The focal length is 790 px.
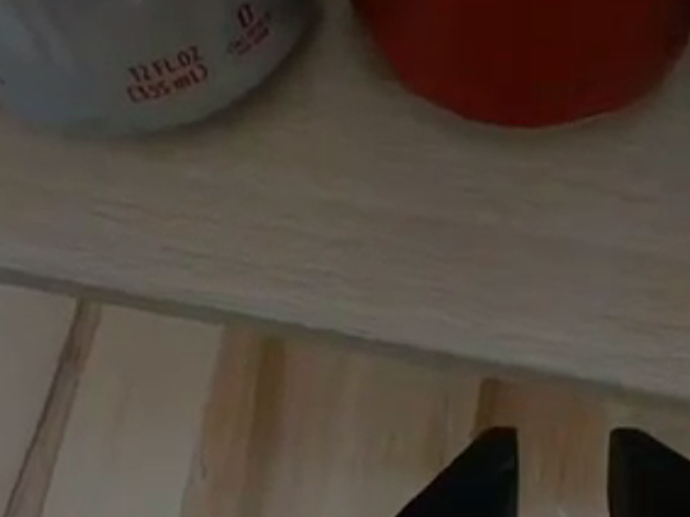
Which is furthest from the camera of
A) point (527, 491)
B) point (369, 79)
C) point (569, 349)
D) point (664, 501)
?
point (527, 491)

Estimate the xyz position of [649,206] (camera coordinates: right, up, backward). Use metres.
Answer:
(0.056, 0.010, -0.140)

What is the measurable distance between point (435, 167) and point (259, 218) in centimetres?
3.3

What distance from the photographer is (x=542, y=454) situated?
0.867 ft

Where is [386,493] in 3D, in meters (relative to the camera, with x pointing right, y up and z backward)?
(0.014, -0.080, -0.265)

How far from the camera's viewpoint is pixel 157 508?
271 mm

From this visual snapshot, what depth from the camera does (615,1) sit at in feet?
0.358

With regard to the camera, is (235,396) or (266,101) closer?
(266,101)

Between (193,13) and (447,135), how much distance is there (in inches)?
2.00

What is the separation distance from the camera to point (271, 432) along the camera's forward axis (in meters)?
0.277

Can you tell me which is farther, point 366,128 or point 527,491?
point 527,491

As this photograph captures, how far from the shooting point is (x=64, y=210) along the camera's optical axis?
0.150m

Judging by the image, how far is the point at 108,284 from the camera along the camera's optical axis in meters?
0.145

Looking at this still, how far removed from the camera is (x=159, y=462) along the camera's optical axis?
0.908ft

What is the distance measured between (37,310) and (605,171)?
0.734 feet

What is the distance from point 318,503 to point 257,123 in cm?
15.6

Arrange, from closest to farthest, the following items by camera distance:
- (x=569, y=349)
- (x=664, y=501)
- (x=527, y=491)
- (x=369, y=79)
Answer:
(x=664, y=501)
(x=569, y=349)
(x=369, y=79)
(x=527, y=491)

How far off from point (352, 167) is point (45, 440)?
18.6 cm

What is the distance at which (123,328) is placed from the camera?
296 millimetres

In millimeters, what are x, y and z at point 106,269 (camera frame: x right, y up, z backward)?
(-40, -2, -146)

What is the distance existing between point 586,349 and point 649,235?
0.99 inches

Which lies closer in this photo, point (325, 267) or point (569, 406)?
point (325, 267)

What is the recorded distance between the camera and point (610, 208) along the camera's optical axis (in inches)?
5.54
